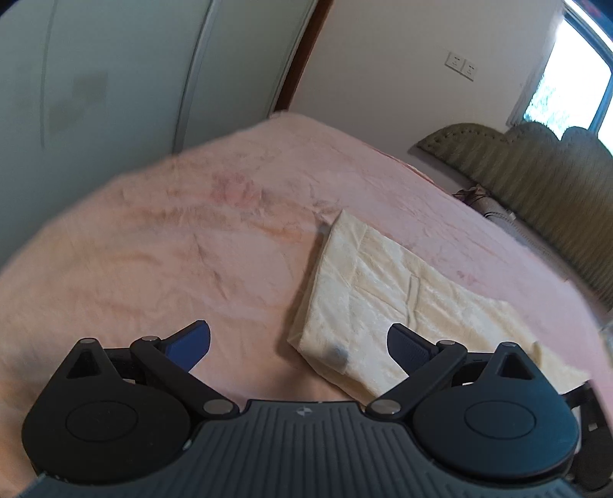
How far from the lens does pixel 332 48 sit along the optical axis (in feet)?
3.805

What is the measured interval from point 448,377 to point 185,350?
96mm

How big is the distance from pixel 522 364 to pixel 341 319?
0.132 metres

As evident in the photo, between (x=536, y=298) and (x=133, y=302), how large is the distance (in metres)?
0.680

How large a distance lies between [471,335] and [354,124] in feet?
4.363

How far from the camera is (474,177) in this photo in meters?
1.226

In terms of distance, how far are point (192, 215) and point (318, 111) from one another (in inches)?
52.98

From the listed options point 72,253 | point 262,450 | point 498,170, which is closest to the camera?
point 262,450

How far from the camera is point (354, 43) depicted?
1.120m

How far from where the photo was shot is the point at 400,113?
123.3 centimetres

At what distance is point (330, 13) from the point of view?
1061 mm

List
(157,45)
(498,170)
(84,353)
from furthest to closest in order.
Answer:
(498,170), (157,45), (84,353)

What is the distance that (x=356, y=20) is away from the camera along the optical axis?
105.2cm

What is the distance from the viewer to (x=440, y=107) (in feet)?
3.759

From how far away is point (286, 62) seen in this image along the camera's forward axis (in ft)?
3.653

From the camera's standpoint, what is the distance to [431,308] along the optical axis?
26.3 centimetres

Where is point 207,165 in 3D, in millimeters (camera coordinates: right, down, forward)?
(-108, -105, 305)

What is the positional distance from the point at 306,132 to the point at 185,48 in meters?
0.414

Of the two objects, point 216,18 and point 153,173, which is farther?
point 216,18

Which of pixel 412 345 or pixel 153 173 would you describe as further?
pixel 153 173

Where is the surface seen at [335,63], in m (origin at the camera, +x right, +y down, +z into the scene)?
(0.165, -0.974, 1.196)

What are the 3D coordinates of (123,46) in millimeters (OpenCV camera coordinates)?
(-377, -446, 393)

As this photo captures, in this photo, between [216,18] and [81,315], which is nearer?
[81,315]
